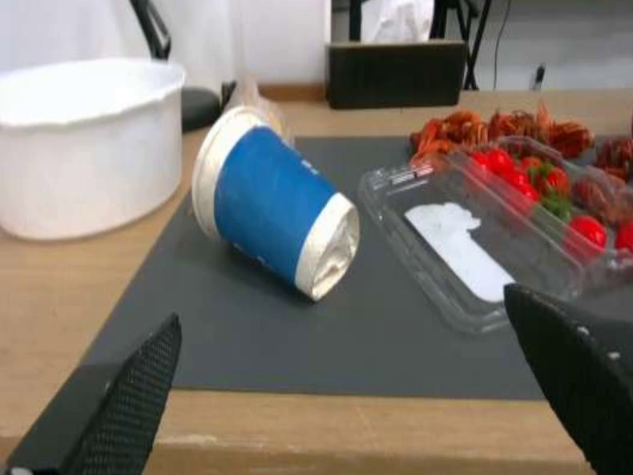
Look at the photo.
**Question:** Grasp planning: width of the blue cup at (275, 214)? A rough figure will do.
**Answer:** around 88 mm

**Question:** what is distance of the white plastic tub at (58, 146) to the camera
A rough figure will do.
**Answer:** around 318 mm

